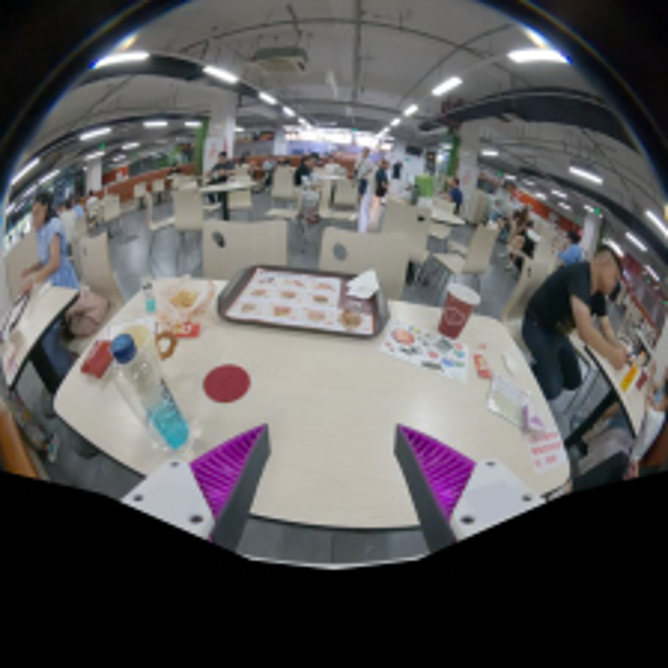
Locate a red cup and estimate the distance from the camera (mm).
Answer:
[454,311], 586 mm

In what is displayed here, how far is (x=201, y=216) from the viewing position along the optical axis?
1.952 meters

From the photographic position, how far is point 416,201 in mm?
2184

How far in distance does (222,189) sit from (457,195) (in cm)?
403.1

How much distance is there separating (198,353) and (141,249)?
3.677m

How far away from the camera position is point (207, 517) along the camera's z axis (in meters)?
0.058

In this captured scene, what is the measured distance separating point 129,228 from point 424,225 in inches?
215.17

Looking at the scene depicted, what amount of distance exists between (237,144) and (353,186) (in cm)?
533.2

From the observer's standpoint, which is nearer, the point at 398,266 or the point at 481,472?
the point at 481,472

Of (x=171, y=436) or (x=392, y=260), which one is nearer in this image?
(x=171, y=436)

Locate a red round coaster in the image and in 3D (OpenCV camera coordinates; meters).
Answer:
(228, 383), at (-0.197, 0.093, 0.444)

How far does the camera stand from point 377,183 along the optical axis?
4.175m

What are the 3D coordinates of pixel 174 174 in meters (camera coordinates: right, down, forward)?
(-4.228, -4.147, 4.834)

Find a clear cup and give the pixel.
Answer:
(359, 314)

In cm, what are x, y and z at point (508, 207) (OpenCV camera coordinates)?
(462.8, -335.6, 518.5)

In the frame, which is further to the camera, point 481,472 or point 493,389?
point 493,389

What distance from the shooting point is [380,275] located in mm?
944

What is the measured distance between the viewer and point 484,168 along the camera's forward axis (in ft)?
17.430

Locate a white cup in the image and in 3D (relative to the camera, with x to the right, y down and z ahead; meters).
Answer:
[365,290], at (0.083, -0.117, 0.720)

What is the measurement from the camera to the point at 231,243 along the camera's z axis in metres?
0.893

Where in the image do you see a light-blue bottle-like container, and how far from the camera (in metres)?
(168, 421), 0.279 metres

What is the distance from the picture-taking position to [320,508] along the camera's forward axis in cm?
29.5

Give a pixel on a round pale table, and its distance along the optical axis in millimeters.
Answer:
(329, 389), 470 millimeters
